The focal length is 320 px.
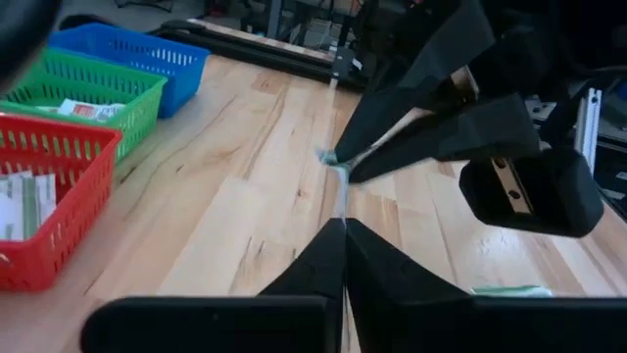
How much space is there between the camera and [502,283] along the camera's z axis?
274mm

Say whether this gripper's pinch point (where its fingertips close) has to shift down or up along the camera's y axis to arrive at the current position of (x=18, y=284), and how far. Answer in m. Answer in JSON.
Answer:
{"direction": "down", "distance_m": 0.041}

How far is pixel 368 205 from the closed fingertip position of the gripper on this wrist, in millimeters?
216

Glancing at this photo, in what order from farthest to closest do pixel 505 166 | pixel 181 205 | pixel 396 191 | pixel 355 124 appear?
pixel 396 191, pixel 181 205, pixel 505 166, pixel 355 124

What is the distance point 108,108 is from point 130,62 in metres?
0.143

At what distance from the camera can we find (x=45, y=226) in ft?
0.537

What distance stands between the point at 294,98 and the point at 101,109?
0.256m

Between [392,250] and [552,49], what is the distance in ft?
0.396

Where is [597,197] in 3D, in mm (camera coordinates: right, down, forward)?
(133, 9, 148)

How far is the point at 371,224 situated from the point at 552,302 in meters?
0.267

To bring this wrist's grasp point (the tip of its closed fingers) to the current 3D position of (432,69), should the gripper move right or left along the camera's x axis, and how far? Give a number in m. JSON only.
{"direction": "right", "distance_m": 0.037}

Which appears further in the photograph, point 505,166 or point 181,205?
point 181,205

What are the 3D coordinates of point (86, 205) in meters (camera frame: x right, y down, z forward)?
(-0.155, 0.018, 0.212)

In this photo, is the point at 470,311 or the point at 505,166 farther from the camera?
the point at 505,166

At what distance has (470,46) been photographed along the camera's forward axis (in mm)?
123

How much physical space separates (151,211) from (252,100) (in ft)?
0.801

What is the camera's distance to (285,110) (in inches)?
17.65

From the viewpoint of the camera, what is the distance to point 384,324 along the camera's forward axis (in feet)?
0.213

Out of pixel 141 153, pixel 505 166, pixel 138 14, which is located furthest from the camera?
pixel 138 14

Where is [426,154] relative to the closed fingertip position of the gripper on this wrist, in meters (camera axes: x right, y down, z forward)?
(0.036, -0.029, 0.022)

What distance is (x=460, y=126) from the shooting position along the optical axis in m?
0.133

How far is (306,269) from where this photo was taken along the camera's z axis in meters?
0.069

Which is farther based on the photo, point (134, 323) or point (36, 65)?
point (36, 65)

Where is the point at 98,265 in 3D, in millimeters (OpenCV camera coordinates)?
(-144, 57, 208)

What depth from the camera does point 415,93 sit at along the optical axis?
127mm

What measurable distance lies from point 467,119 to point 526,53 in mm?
37

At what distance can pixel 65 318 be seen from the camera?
0.179 metres
